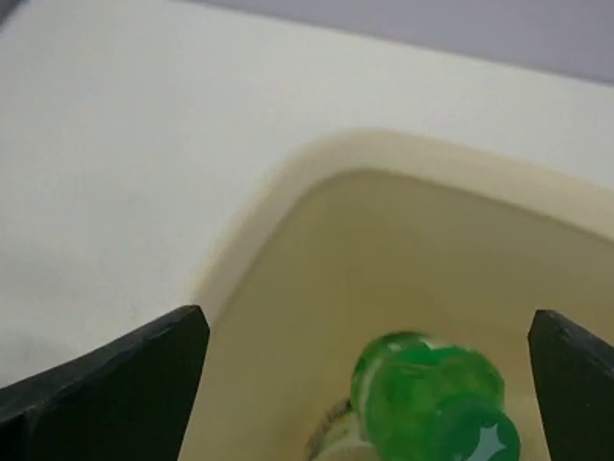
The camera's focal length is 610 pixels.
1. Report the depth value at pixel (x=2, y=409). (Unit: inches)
Pixel (x=2, y=409) sits 3.6 inches from the camera.
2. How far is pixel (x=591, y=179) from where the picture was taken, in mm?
From the viewpoint of this photo, pixel (x=591, y=179) is 523 millimeters away.
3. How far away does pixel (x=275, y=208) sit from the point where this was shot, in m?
Pixel (x=275, y=208) is at a depth of 0.262 meters.
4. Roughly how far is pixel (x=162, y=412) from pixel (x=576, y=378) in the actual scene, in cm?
As the crow flies, pixel (x=162, y=412) to pixel (x=576, y=378) is 8.3 centimeters.
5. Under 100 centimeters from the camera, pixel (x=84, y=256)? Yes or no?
Yes.
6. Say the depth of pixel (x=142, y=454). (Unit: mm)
The estimated depth of pixel (x=142, y=454) from the camera is 118 millimeters.
